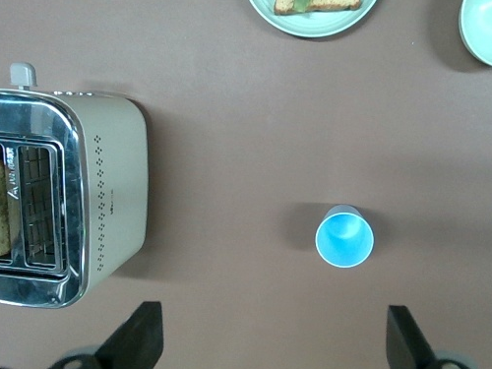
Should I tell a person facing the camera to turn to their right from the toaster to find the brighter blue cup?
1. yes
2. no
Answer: 2. no
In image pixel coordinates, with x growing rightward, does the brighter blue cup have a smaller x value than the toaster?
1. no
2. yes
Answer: 1. no
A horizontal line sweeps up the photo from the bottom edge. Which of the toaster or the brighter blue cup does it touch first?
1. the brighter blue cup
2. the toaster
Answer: 1. the brighter blue cup
